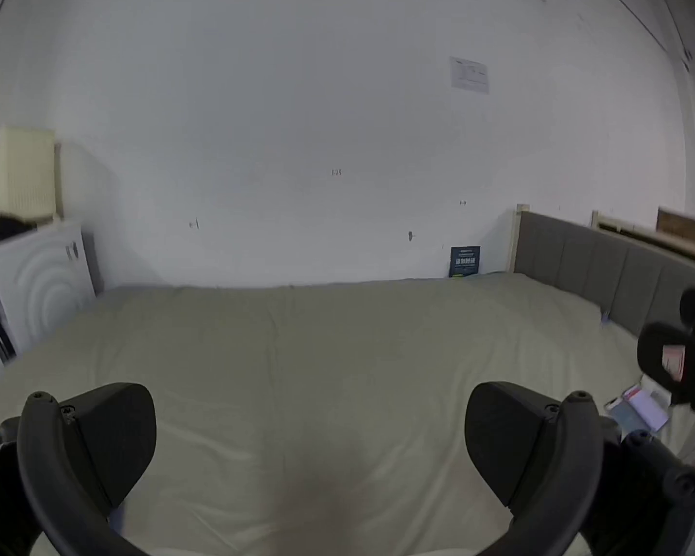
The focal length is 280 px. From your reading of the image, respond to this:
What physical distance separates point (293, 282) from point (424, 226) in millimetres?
648

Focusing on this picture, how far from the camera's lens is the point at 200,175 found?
40.26 inches

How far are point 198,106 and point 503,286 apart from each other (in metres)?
1.502

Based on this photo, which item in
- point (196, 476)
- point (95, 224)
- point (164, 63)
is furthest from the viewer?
point (95, 224)

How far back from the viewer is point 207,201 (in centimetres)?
106.2

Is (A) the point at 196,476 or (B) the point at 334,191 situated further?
(B) the point at 334,191

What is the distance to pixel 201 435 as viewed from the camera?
44.6 centimetres

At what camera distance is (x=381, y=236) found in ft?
3.985

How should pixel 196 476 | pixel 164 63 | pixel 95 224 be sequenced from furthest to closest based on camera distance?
pixel 95 224 > pixel 164 63 > pixel 196 476

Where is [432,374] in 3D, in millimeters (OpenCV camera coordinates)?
(202, 228, 616)

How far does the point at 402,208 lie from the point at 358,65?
0.678 m

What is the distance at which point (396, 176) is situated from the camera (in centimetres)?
114.2

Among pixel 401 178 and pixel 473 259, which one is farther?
pixel 473 259

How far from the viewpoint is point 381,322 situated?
87.1 centimetres

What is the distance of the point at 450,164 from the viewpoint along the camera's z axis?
3.782 ft

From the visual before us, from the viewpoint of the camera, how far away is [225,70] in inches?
35.00

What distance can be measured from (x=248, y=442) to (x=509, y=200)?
57.42 inches

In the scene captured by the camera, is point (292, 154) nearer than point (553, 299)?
No

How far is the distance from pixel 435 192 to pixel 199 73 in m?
1.213

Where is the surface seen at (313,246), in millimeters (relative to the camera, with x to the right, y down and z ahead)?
(-148, -137, 1188)

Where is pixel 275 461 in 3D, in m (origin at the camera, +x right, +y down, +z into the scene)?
(-0.116, 0.328, 0.410)

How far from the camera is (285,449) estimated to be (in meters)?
0.438

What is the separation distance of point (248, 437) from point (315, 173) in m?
0.988
